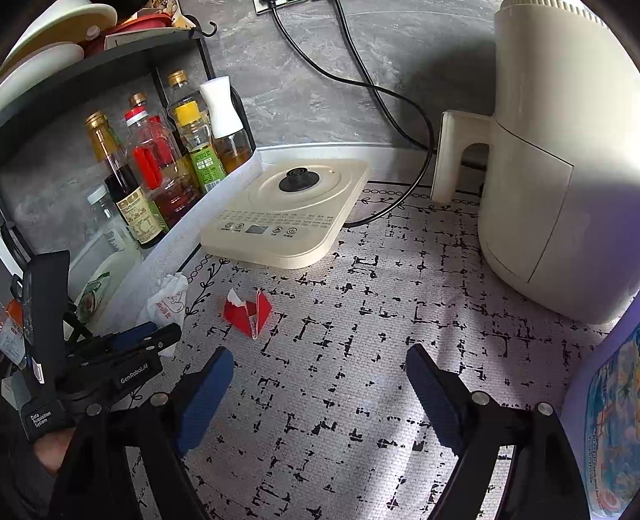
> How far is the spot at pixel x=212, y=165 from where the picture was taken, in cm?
35.9
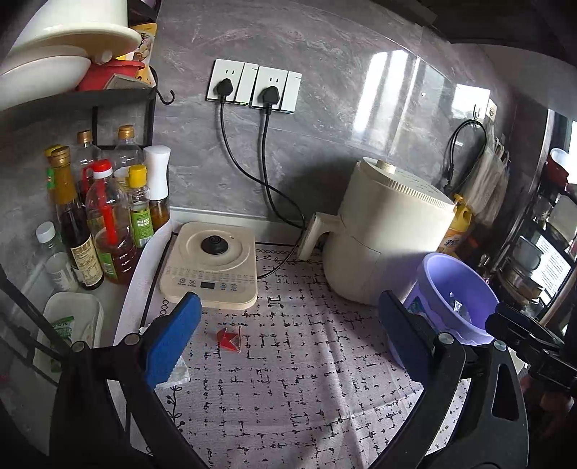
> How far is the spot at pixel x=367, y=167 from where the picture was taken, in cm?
36.5
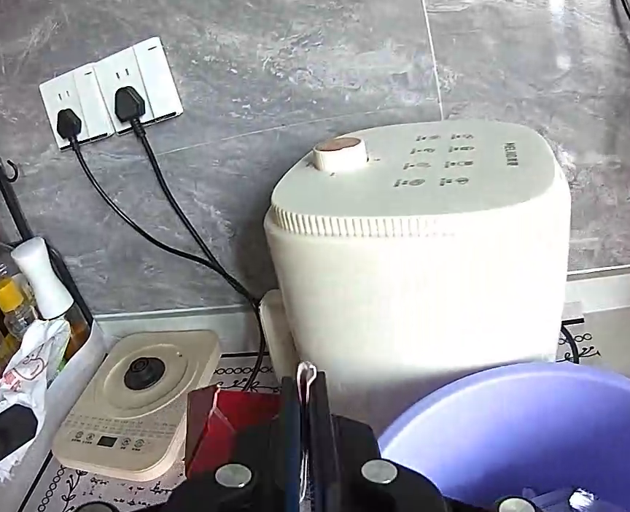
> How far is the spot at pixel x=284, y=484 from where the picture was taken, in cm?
7.7
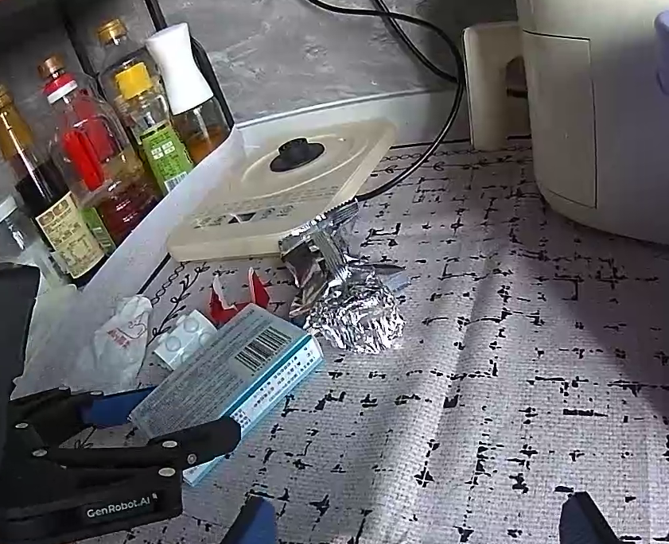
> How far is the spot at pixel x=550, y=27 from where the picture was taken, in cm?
23.4
